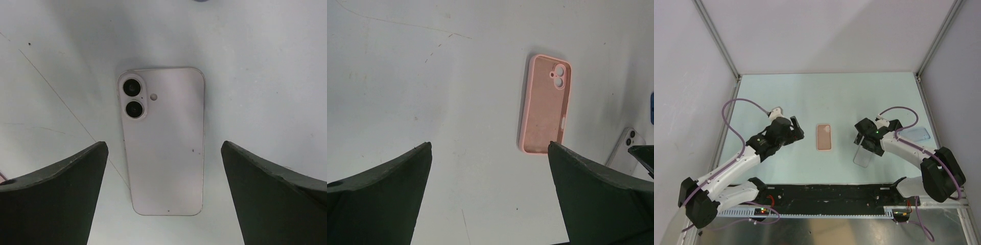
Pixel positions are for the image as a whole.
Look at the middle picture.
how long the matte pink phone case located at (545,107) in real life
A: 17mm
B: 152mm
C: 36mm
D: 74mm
B
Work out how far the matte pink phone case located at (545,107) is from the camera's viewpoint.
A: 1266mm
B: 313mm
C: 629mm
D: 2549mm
B
